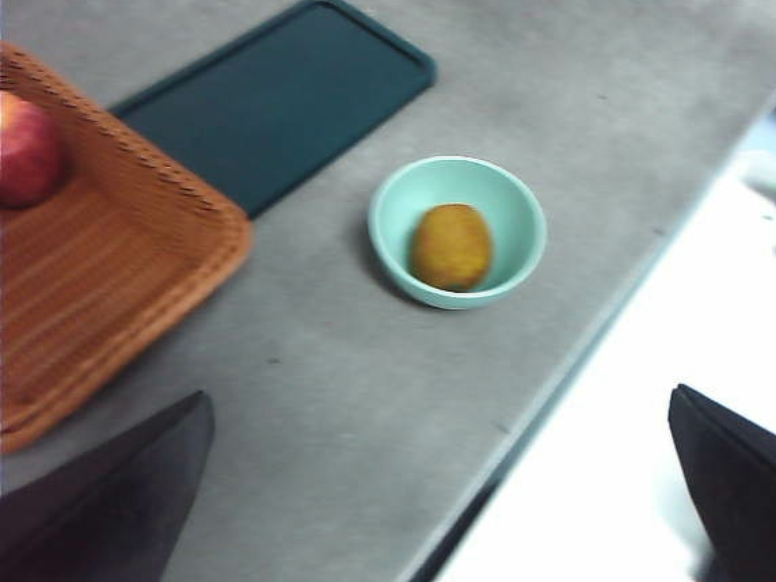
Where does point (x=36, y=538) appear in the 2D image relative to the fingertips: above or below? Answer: Point (x=36, y=538) appears below the fingertips in the 2D image.
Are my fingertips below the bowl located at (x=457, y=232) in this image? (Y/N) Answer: Y.
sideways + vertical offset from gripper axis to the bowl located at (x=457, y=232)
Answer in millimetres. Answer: Aligning the claw with the bowl located at (x=457, y=232) in gripper coordinates takes 8 millimetres right and 63 millimetres down.
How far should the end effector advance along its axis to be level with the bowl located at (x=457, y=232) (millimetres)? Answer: Measured along the approach axis, the fingertips are short of the bowl located at (x=457, y=232) by 304 millimetres.
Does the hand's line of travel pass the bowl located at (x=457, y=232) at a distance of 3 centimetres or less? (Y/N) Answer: N
